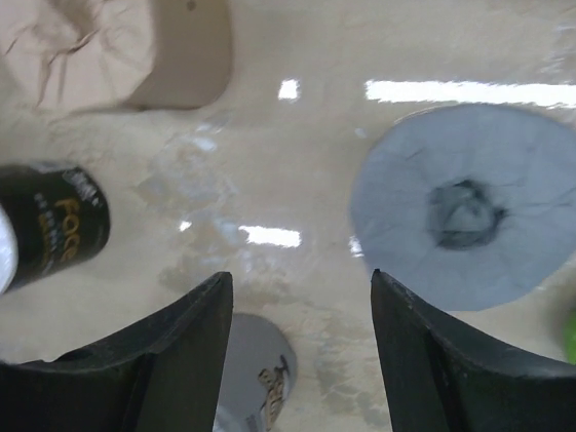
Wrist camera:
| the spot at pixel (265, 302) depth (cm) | 35.5 |
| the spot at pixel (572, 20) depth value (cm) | 24.7 |
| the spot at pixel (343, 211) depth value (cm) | 31.7 |
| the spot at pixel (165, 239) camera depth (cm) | 37.1 |
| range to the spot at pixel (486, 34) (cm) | 26.3 |
